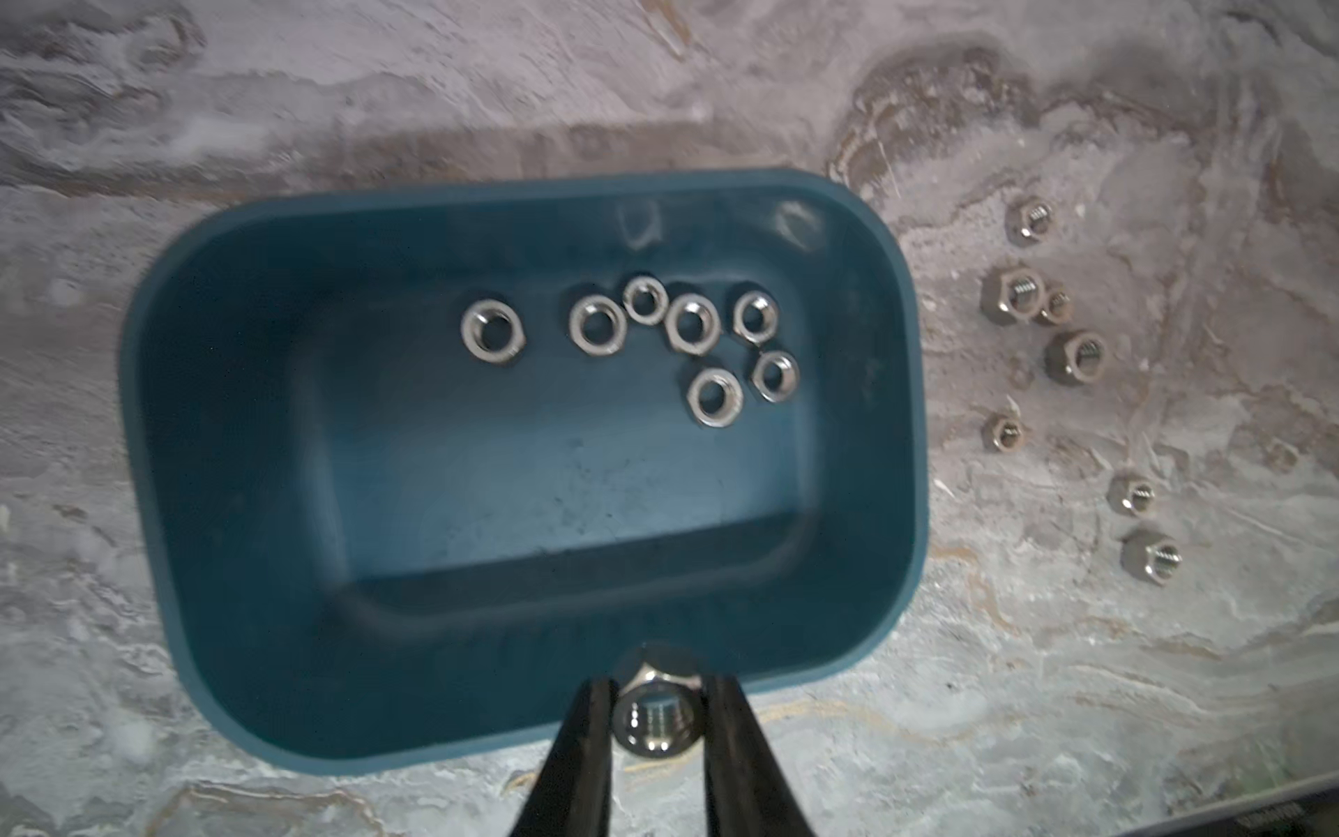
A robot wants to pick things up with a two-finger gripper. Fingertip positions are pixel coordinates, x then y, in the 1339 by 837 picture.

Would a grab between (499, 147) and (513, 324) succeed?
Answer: Yes

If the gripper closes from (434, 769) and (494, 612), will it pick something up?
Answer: Yes

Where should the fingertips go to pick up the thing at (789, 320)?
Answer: [[522, 173], [550, 370]]

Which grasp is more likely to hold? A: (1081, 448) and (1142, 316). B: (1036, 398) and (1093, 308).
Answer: B

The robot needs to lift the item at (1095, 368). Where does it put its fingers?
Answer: [[1053, 402], [1094, 318]]

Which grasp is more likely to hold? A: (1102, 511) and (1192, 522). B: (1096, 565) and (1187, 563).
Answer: B

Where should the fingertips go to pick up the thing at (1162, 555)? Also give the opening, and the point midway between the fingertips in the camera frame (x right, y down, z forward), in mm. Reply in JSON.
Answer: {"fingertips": [[1106, 566], [1181, 544]], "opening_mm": 49, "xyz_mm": [265, 64, 253]}

